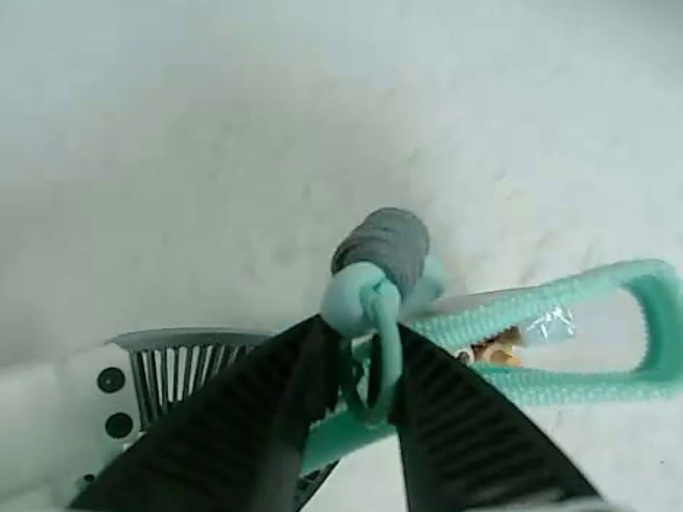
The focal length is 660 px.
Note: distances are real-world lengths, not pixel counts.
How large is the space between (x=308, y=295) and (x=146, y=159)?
11.5 cm

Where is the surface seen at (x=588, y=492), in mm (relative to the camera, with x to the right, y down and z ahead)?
(33, 31, 86)

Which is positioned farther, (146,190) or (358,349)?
(146,190)

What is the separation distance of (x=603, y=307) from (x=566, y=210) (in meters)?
0.05

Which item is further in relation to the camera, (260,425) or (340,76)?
(340,76)

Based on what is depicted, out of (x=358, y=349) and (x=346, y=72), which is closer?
(x=358, y=349)

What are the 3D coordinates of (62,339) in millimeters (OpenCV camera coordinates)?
(-140, 42, 345)

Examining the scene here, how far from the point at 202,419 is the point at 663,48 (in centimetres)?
34.5

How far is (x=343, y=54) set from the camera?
1.186ft

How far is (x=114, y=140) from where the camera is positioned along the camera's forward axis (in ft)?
1.19

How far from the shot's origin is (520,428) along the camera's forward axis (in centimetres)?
10.0

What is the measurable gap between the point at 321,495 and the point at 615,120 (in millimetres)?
247

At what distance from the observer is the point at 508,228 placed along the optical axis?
34.1cm

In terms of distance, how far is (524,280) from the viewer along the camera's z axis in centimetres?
33.6

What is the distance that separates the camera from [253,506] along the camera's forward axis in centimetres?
8.8

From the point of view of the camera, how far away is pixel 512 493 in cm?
8.7

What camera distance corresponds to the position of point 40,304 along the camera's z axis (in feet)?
1.15
